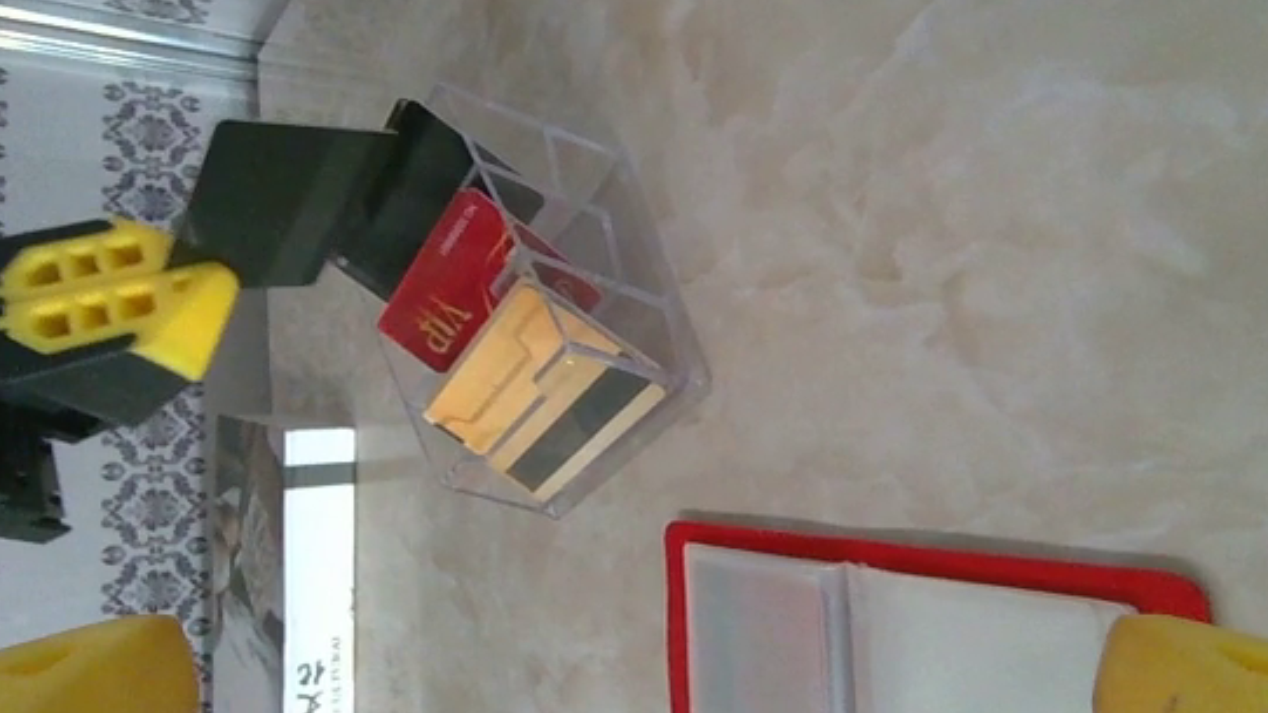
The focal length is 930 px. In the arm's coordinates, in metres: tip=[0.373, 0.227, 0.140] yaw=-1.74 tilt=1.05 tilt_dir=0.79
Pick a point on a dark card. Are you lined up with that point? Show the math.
Dark card: at (296, 200)
Where the gripper would land if lowered straight down: (1221, 534)
Error right in the picture ≈ -0.220 m
Error up in the picture ≈ 0.086 m
Picture right, in the arm's axes = (cos(yaw), sin(yaw)) = (cos(-1.74), sin(-1.74)) = (-0.168, -0.986)
Picture up, in the arm's axes = (-sin(yaw), cos(yaw)) = (0.986, -0.168)
Move = error right × picture right + error up × picture up = -0.220 × (-0.168, -0.986) + 0.086 × (0.986, -0.168) = (0.122, 0.202) m
Goal = tip + move = (0.373, 0.227) + (0.122, 0.202) = (0.495, 0.429) m
Distance to move = √(0.122² + 0.202²) = 0.236 m
Lined up (within 0.02 m)? 0.236 ≥ 0.02, so no
